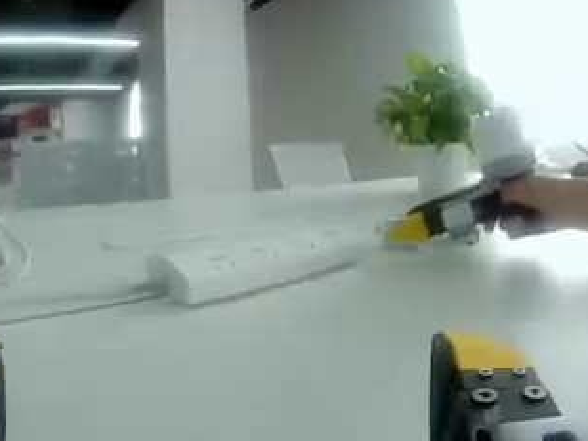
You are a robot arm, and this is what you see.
What's the distance from my viewpoint to the surface at (231, 403)?
A) 635 mm B) 333 mm C) 174 mm
=> C) 174 mm
Work out how far the white power strip located at (266, 262) is from the camera's viewpoint.
A) 1092 mm B) 608 mm C) 339 mm
=> C) 339 mm
Guess how far the potted plant located at (436, 113) is from the lens.
A) 670 mm B) 463 mm C) 970 mm
=> C) 970 mm
Seen from the camera, which is farther off, the surface at (417, 25) or the surface at (268, 102)?
A) the surface at (417, 25) B) the surface at (268, 102)
=> B) the surface at (268, 102)
